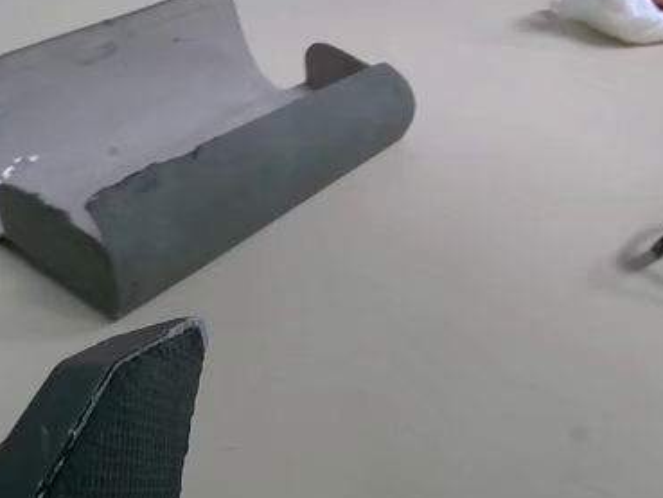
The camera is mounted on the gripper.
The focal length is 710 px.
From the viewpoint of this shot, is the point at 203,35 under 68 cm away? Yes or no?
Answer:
yes
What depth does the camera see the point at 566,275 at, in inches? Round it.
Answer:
9 in
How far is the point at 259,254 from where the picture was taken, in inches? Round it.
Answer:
10 in
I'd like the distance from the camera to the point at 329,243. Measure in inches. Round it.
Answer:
10 in
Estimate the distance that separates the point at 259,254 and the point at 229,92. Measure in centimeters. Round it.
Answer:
12 cm
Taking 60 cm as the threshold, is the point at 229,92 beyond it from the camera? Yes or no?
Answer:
no
